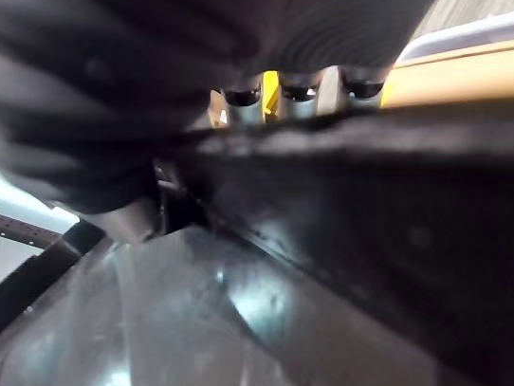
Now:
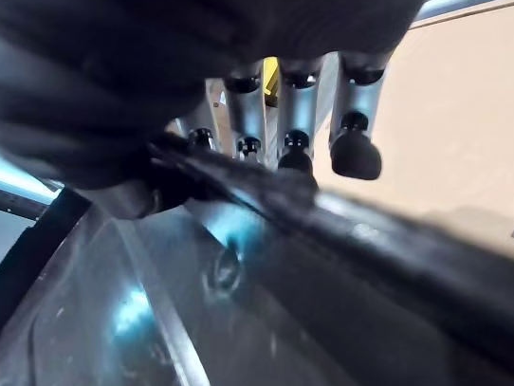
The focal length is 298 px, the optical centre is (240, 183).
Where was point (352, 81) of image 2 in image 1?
on the gripper
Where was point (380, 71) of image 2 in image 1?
on the gripper
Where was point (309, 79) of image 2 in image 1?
on the gripper
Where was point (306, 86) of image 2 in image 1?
on the gripper
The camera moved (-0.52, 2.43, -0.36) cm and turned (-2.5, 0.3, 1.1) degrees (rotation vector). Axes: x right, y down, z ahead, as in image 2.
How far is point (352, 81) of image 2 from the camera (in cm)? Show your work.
In image 1: it moves with the camera, so can't triangulate
Estimated depth ~ 11.6 cm
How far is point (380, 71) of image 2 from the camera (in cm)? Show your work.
In image 1: it moves with the camera, so can't triangulate
Estimated depth ~ 10.7 cm
